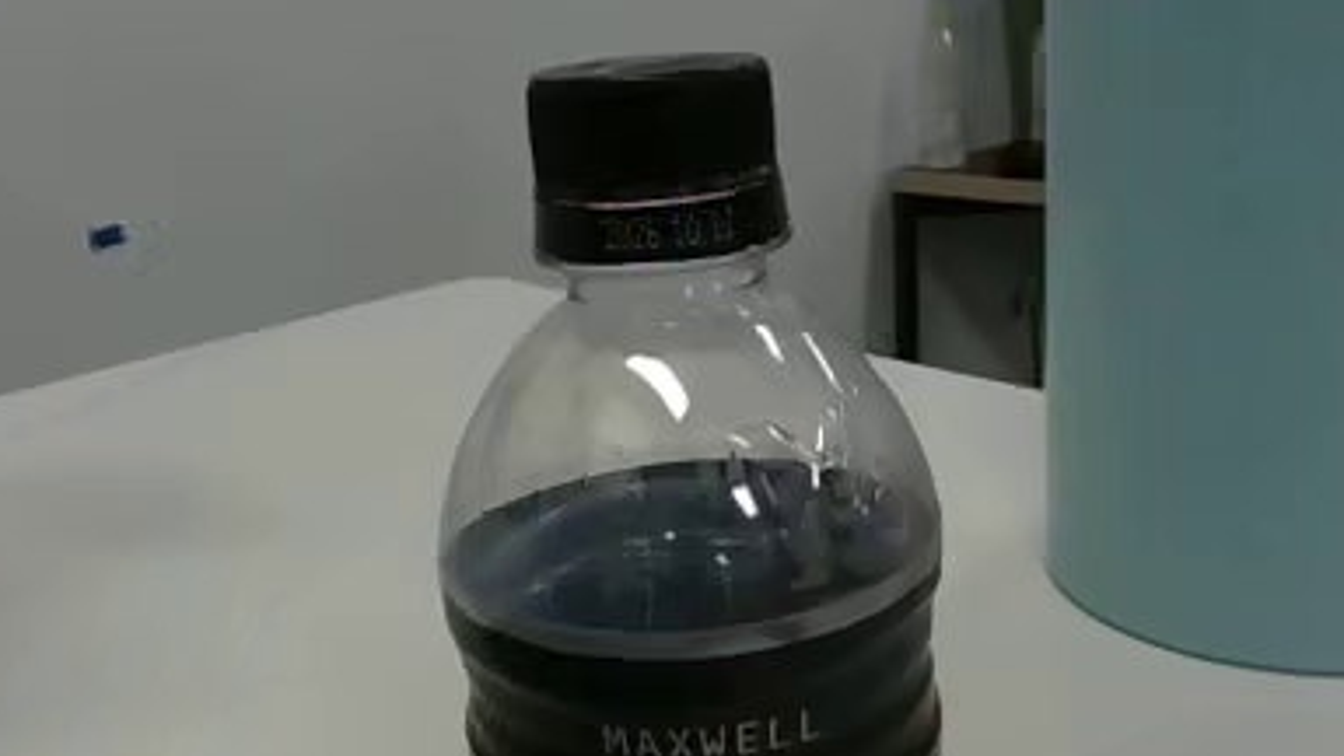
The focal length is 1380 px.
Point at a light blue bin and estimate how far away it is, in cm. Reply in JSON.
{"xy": [1282, 225], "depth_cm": 33.1}
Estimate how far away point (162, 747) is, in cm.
39.4
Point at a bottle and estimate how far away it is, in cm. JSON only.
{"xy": [687, 582], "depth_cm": 16.1}
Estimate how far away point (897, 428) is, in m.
0.18
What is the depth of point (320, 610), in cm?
46.8
